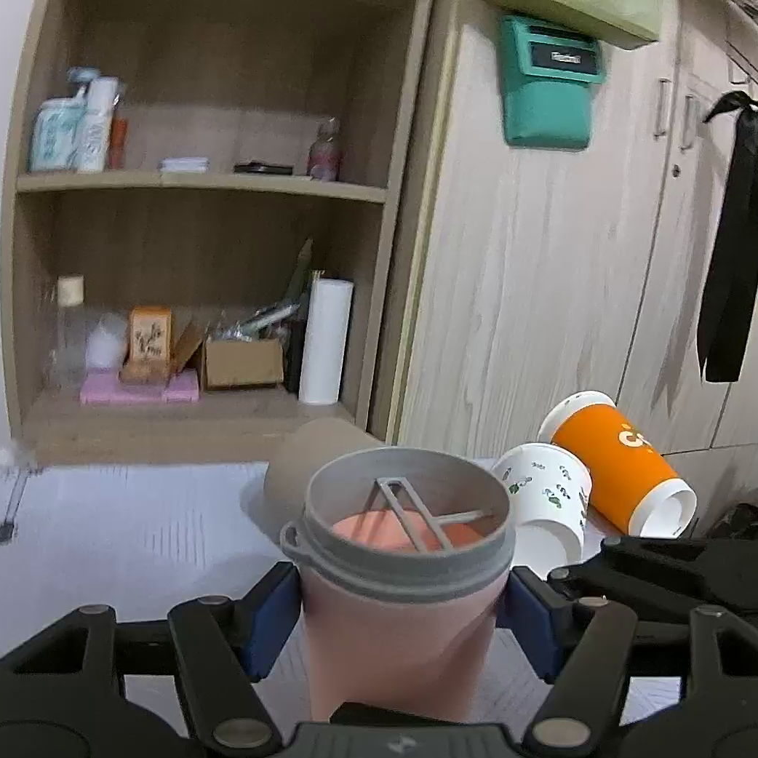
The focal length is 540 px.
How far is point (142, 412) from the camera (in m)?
0.647
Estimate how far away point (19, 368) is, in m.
0.540
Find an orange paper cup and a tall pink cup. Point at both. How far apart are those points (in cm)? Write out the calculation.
Orange paper cup: at (639, 494), depth: about 36.2 cm
Tall pink cup: at (397, 625), depth: about 12.0 cm
Offset in the image plane: about 17.3 cm
Depth offset = 36.2 - 12.0 = 24.2 cm
Distance = sqrt(offset in the image plane^2 + depth offset^2) = sqrt(17.3^2 + 24.2^2) = 29.7 cm
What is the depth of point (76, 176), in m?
0.475
